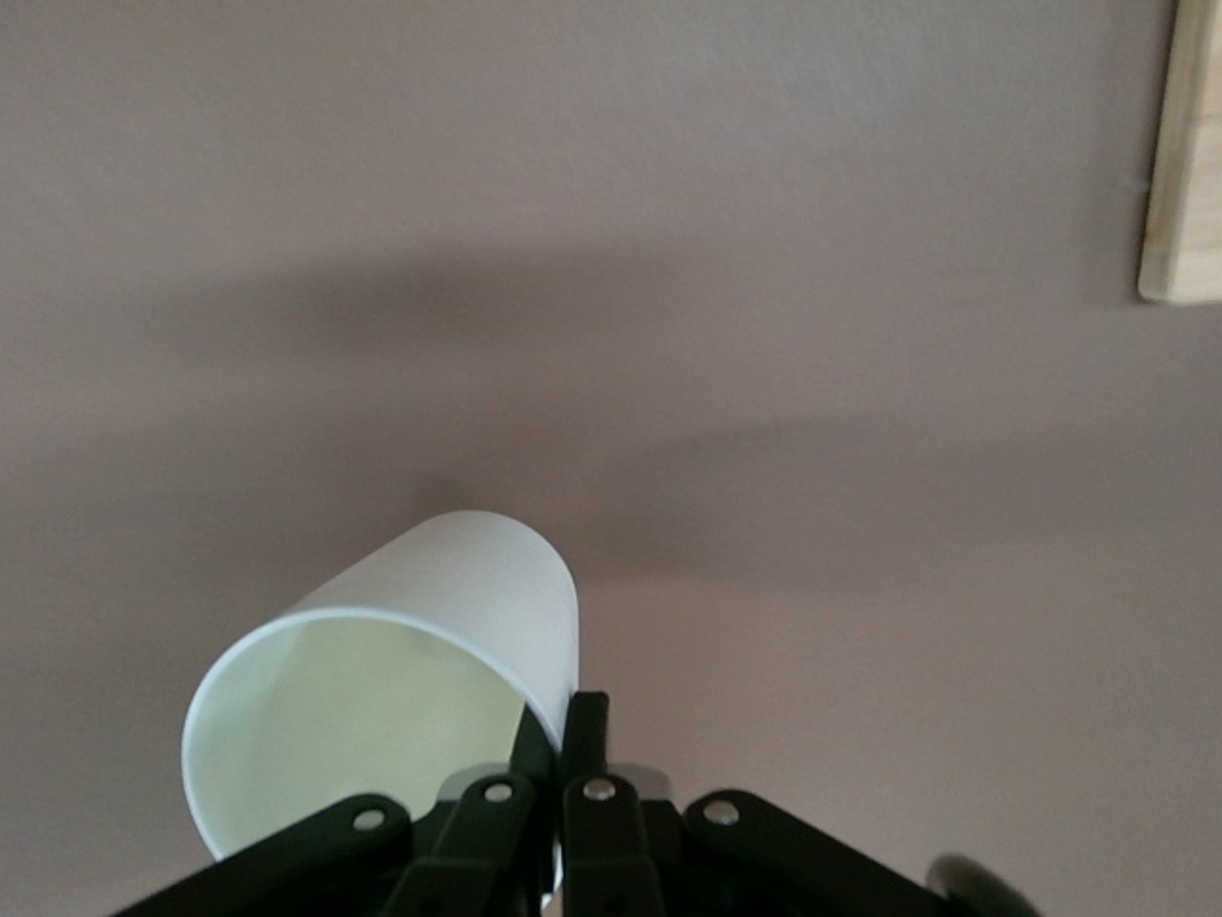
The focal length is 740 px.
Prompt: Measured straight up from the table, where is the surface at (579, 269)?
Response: 0.0 cm

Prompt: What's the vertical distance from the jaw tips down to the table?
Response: 11.5 cm

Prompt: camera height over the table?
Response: 24.9 cm

